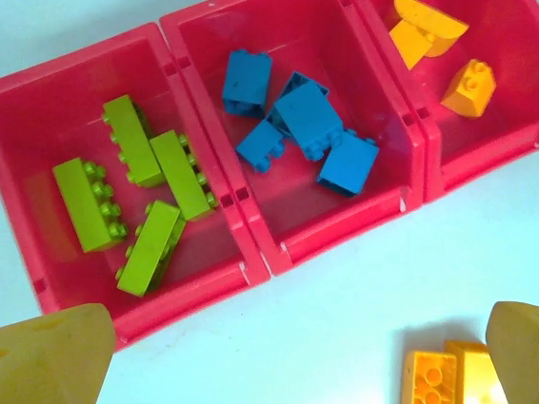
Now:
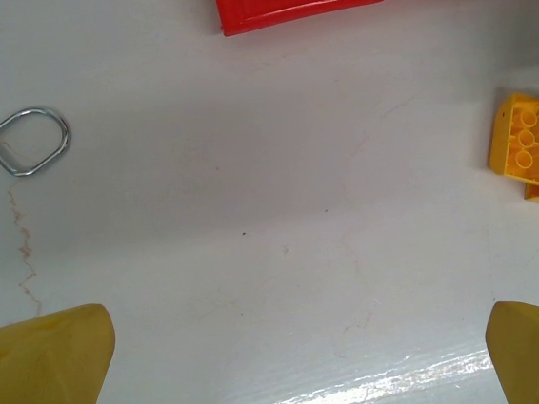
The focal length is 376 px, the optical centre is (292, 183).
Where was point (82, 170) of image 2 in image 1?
out of view
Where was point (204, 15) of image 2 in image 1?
hidden
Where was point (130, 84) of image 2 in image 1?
hidden
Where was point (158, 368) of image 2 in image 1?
out of view
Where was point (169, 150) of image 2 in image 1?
out of view
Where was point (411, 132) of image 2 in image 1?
[319, 391]
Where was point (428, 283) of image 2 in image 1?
out of view
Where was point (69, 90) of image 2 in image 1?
out of view
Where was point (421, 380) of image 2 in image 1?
out of view
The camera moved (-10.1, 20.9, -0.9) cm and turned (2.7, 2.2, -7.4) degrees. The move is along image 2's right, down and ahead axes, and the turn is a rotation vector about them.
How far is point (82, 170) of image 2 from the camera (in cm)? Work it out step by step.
In image 1: out of view, so can't triangulate
Depth by eye ≈ 24.8 cm
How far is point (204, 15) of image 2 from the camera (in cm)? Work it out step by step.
In image 1: hidden, so can't triangulate
Depth by eye ≈ 27.7 cm
